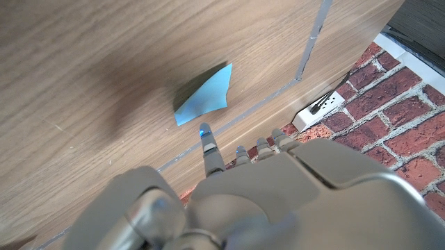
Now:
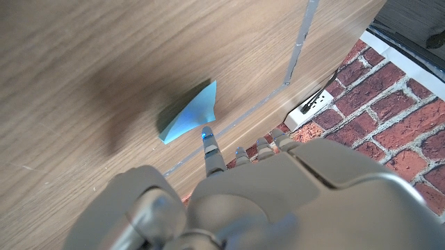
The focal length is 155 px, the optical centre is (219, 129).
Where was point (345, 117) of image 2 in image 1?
[356, 120]
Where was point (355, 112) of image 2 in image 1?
[366, 116]
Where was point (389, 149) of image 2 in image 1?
[400, 156]
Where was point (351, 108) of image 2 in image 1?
[362, 112]
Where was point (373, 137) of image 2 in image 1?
[384, 142]
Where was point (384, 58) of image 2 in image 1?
[399, 63]
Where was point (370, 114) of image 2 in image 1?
[382, 119]
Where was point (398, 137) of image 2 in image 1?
[411, 143]
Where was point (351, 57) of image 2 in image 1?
[365, 60]
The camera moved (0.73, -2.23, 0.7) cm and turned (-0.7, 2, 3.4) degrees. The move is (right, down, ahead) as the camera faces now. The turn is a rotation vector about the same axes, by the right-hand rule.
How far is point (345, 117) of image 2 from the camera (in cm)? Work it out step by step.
In image 1: (356, 120)
Lens distortion: small
Without the rotation = (356, 120) rotated by (0.7, -2, -3.4) degrees = (346, 111)
Parallax in y = 111 - 117 = -6 px, too small to triangulate
Depth ≈ 55.0 cm
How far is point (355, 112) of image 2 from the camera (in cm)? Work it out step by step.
In image 1: (366, 116)
Lens distortion: small
Without the rotation = (366, 116) rotated by (0.7, -2, -3.4) degrees = (355, 106)
Parallax in y = 106 - 112 = -6 px, too small to triangulate
Depth ≈ 54.0 cm
